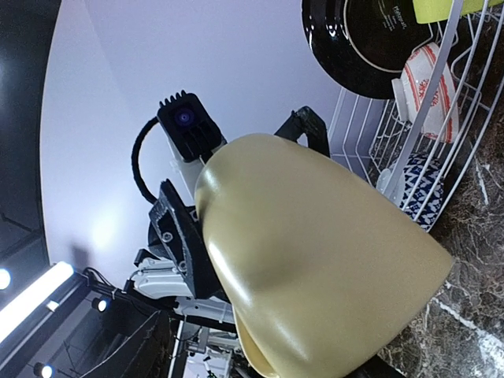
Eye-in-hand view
You point straight at the black plate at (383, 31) after moving 16.3 cm to the right and 14.7 cm up.
The forward offset of the black plate from the gripper's fingertips along the gripper's pointing direction is 24.7 cm.
